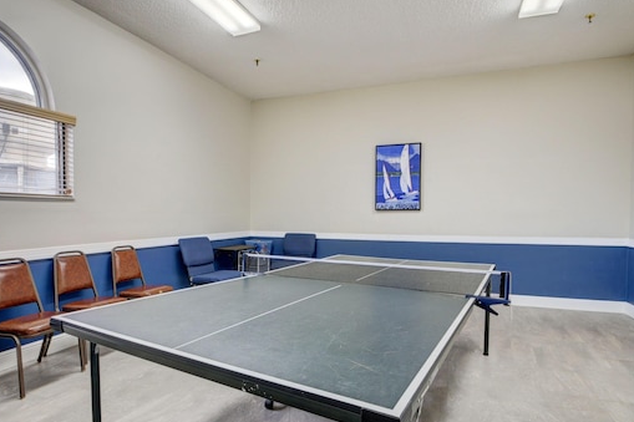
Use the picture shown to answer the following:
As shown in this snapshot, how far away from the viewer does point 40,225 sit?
3.02 meters

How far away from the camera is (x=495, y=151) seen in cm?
469

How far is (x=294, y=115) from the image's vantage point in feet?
18.8

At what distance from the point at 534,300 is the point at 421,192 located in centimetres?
197

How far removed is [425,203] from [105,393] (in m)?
4.13

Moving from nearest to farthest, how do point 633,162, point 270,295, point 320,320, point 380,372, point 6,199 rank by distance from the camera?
point 380,372, point 320,320, point 270,295, point 6,199, point 633,162

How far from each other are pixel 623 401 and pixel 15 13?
5.20 meters

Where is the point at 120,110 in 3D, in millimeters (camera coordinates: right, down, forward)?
(-2057, -1060, 3678)

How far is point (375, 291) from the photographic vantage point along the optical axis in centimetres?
215

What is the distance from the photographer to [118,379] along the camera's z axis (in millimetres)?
2594

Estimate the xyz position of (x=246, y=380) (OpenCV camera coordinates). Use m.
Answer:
(-0.20, 0.48, 1.03)

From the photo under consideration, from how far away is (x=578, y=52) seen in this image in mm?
4061

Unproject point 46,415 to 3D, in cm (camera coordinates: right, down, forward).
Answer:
(-159, 120, 215)

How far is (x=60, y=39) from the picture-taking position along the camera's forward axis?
308 centimetres

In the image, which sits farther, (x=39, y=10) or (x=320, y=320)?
(x=39, y=10)

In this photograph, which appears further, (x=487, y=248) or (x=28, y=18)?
(x=487, y=248)

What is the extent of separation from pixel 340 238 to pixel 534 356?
2940 mm

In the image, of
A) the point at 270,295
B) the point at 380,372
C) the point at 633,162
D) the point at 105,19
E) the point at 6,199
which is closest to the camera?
the point at 380,372

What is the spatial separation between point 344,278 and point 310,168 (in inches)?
129

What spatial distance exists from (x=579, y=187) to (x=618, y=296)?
4.50 feet

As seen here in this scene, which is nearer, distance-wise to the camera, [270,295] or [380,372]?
[380,372]

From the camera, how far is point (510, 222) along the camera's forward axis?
4643 mm

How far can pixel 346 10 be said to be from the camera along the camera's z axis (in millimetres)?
3202
